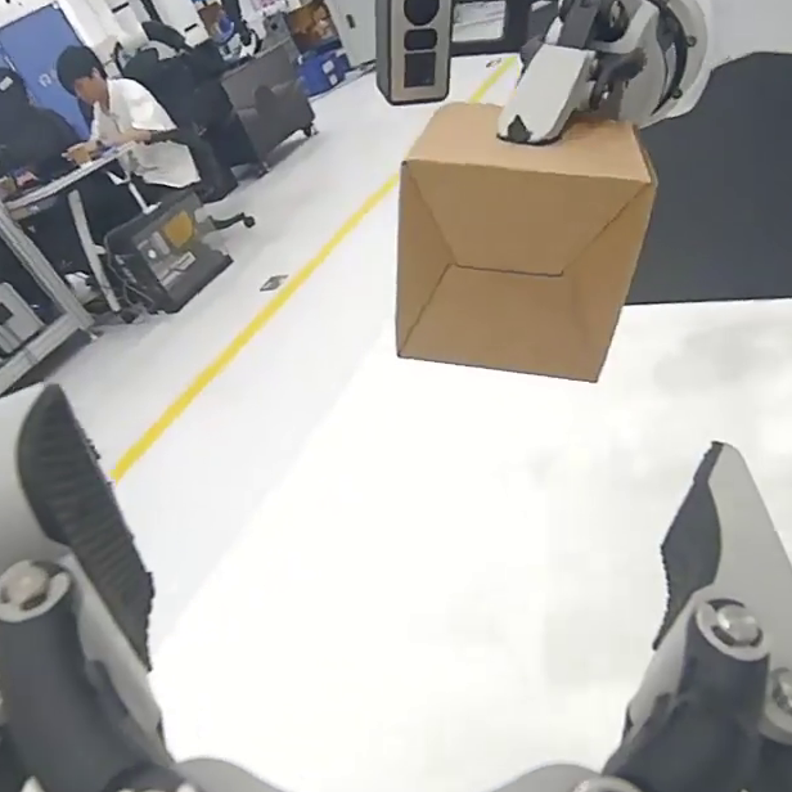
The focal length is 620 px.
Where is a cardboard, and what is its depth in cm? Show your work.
Pixel: (521, 244)
Endpoints: (399, 225), (636, 255)
Span in pixels = sqrt((636 - 399)^2 + (255 - 225)^2) = 239 px
Physical span: about 8.4 cm
Distance = focal length * physical span / span in pixels = 620 * 8.4 / 239 = 21.8 cm
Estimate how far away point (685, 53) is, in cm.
31.0
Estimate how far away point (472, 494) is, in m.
0.54
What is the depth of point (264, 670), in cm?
48.7
